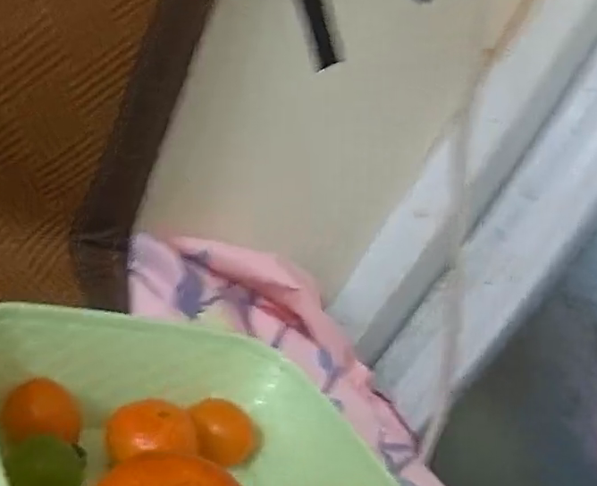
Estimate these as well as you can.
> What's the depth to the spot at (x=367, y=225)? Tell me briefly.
Looking through the camera, the spot at (x=367, y=225) is about 54.9 cm away.
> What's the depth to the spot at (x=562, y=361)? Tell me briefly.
Looking through the camera, the spot at (x=562, y=361) is about 46.4 cm away.
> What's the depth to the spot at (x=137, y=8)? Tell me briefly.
Looking through the camera, the spot at (x=137, y=8) is about 29.2 cm away.
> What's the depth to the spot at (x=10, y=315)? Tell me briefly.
Looking through the camera, the spot at (x=10, y=315) is about 23.9 cm away.
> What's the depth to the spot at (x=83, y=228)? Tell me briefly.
Looking through the camera, the spot at (x=83, y=228) is about 34.4 cm away.
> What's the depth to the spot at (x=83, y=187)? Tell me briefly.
Looking through the camera, the spot at (x=83, y=187) is about 32.9 cm away.
